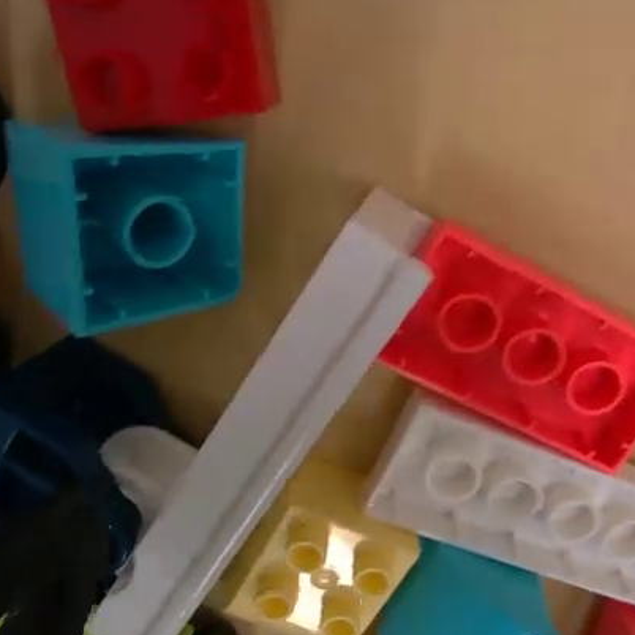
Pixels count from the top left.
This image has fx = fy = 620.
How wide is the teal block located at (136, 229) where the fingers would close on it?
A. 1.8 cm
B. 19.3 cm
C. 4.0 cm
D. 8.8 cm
C
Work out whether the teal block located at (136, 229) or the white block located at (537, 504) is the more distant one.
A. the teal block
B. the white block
B
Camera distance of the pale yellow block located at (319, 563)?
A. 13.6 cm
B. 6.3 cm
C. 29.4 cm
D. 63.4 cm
A
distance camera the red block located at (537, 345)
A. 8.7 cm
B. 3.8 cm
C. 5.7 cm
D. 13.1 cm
D
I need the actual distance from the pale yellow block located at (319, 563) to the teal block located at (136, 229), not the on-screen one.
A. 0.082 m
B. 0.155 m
A
